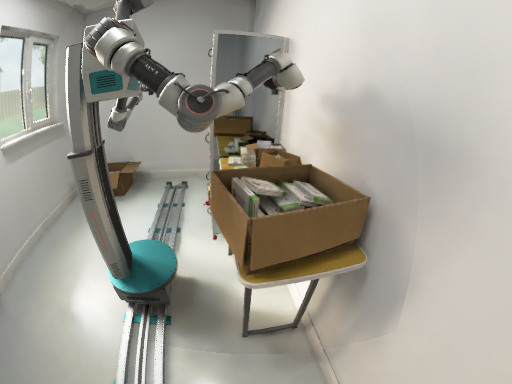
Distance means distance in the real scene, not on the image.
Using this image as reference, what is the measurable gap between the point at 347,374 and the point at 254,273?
2.224 ft

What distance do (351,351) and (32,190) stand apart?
270.8 centimetres

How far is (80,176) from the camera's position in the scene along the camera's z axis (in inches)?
23.90

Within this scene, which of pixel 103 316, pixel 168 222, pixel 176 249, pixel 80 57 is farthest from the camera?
pixel 168 222

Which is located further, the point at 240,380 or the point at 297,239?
the point at 240,380

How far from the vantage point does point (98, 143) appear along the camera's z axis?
2.274ft

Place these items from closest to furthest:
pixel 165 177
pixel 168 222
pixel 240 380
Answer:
pixel 240 380 → pixel 168 222 → pixel 165 177

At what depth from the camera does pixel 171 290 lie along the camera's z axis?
105.0cm

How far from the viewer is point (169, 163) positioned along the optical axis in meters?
2.624

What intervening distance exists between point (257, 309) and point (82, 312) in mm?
1132

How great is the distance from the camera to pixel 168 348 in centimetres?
78.9

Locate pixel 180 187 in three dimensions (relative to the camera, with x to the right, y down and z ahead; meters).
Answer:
(-0.925, -0.055, 2.417)

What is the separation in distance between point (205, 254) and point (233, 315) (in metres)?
0.560

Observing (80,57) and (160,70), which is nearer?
(160,70)

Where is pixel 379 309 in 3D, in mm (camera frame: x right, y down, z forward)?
(385, 366, 491)

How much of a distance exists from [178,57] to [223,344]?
280.8 centimetres

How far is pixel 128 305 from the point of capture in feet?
3.058

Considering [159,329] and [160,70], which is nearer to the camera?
[160,70]

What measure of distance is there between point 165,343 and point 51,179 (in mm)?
2126

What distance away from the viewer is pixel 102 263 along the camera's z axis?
3.964ft

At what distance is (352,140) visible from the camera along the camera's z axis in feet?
2.121

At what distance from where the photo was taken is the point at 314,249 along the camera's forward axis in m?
0.523

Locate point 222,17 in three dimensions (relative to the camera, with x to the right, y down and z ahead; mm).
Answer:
(-413, -2150, 1885)
